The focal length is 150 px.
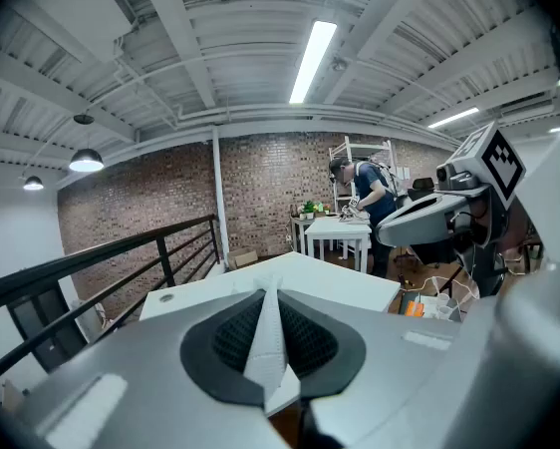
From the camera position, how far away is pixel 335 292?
1.533 ft

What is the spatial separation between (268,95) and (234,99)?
0.583 m

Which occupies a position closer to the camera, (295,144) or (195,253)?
(195,253)

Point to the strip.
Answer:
[270,336]

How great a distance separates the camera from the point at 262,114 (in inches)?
81.37

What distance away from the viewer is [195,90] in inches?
61.32

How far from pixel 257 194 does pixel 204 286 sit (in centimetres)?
216.4

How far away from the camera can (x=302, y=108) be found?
6.915 ft

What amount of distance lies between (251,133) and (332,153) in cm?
154.4

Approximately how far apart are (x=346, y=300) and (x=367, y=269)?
188.9 centimetres

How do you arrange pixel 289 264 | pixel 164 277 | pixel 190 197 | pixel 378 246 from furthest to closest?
1. pixel 190 197
2. pixel 378 246
3. pixel 164 277
4. pixel 289 264

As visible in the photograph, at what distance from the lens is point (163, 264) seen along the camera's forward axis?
98.6cm

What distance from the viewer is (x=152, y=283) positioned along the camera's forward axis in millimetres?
2416

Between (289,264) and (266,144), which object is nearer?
(289,264)

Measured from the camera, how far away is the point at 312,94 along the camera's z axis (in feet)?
6.903

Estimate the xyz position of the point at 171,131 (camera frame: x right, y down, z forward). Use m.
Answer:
(-2.030, -1.772, 2.129)

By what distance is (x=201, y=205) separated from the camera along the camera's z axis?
7.973 ft

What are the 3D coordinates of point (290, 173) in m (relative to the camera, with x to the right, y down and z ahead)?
(0.196, -0.925, 2.615)
